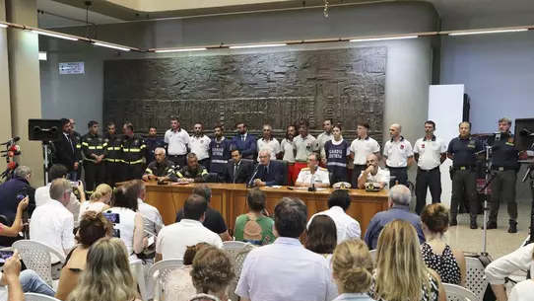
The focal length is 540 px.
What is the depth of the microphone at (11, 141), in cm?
894.5
